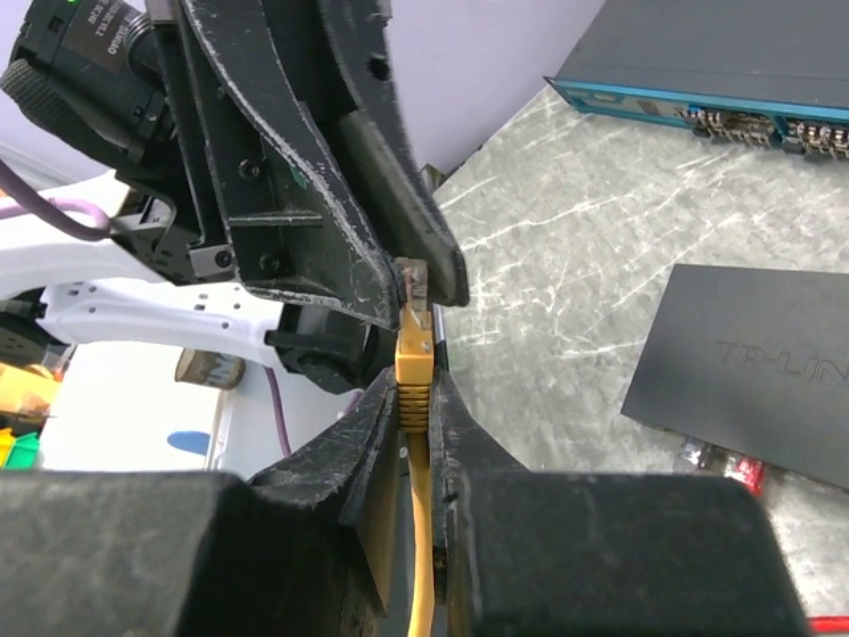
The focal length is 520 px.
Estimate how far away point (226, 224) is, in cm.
16.5
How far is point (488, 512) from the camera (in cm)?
3.2
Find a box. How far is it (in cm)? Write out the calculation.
Location: (756, 365)
Edge pixels: (734, 450), (793, 271)
Apparent span = sqrt((793 - 734)^2 + (450 - 271)^2) = 188 px
Real span ≈ 9.7 cm
Depth = focal length * real span / apparent span = 520 * 9.7 / 188 = 26.8 cm
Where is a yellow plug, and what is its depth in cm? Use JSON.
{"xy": [414, 356], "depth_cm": 12.4}
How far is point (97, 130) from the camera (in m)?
0.216
